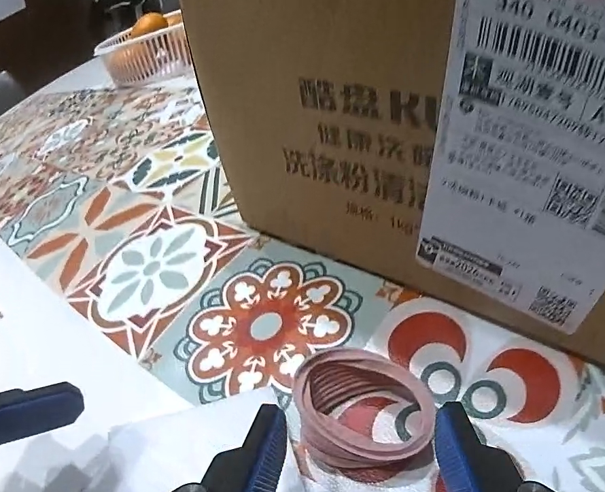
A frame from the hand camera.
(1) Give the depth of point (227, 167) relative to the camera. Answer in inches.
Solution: 8.5 inches
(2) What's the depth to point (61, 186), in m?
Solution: 0.360 metres
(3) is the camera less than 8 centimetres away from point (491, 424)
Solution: no
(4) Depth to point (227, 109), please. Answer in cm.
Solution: 18.4 centimetres
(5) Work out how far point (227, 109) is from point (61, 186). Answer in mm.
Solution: 267 millimetres
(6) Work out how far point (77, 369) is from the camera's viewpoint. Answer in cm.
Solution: 19.0 centimetres
